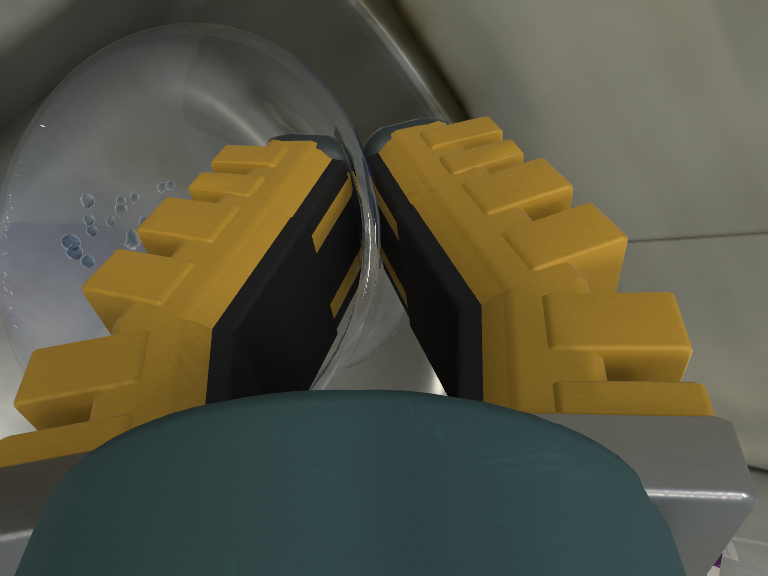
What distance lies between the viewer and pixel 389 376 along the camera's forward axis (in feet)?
1.702

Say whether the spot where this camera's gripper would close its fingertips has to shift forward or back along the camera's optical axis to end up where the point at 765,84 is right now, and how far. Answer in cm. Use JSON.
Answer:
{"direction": "forward", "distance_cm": 14.9}

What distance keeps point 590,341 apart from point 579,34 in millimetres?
273

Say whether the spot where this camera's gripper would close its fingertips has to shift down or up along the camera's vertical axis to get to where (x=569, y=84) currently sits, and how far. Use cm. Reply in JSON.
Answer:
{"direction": "up", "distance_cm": 9.7}

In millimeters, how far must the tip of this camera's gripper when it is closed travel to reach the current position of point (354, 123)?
305

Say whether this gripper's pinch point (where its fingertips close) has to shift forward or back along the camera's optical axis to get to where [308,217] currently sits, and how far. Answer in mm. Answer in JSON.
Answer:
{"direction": "back", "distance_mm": 19}

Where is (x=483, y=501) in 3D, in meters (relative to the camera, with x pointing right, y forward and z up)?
(0.007, 0.042, -0.015)

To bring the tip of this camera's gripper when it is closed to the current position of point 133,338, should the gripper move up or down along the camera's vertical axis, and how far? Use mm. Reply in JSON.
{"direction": "down", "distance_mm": 19}

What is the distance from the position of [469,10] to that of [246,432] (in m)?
0.322

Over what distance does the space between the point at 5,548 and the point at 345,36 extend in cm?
33.6

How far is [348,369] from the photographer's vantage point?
0.493 meters

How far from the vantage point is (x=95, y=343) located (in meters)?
0.078

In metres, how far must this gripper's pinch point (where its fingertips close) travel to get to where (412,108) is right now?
0.272

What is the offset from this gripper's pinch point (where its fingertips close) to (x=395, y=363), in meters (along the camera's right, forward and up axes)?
(0.014, 0.405, -0.079)

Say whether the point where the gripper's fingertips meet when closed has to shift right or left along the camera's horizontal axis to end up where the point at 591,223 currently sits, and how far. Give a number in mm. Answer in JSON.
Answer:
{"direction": "right", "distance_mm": 33}

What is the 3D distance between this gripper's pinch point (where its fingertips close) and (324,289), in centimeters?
1.8

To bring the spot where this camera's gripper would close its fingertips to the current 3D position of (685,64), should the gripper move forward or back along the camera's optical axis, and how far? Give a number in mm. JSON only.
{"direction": "forward", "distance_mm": 162}

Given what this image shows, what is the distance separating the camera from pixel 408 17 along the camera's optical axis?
34.5cm

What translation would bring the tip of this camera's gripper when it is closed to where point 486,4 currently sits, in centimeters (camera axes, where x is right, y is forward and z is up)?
(5.7, 19.3, 13.6)

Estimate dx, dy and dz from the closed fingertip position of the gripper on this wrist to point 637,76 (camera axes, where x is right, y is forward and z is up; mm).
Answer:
(130, 180, 93)
